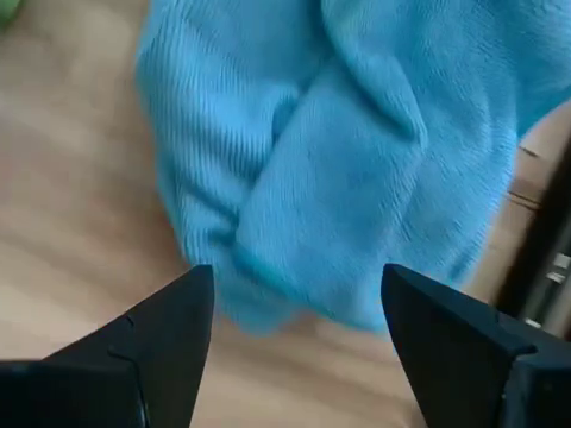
Tell me the distance from the viewpoint to the blue towel near x=355, y=155. Use cm. 14.4
What's the camera's distance to the spot at x=352, y=107 (cm)? 14.5
Can you tell if the spot at x=471, y=168 is closer to the camera than the spot at x=240, y=389? (Y/N) Y
Which sits in front relative to the camera, the spot at x=333, y=381 or the spot at x=353, y=23? spot at x=353, y=23
Using depth, how far is the spot at x=333, y=381 from the blue towel near x=355, y=155 (cm)? 12.2
What depth does the camera see the spot at x=357, y=153 at (cm)? 14.4
Distance of the spot at x=171, y=73 from the lens (cm)? 13.8
